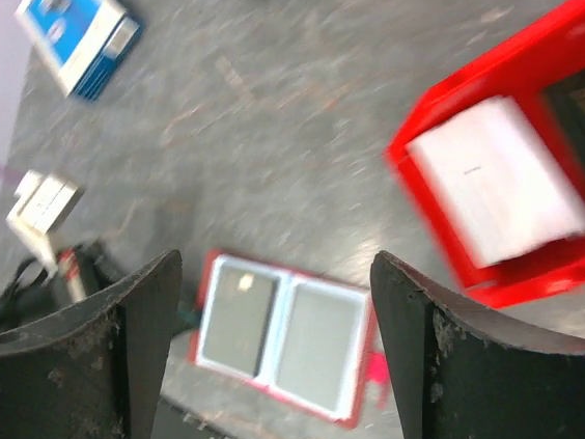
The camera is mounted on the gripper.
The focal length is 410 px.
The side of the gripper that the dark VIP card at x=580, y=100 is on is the right.
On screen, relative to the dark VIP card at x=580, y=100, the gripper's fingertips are lower.
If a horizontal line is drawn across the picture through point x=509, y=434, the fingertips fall above it.
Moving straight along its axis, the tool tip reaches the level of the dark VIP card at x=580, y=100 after 12.5 centimeters.
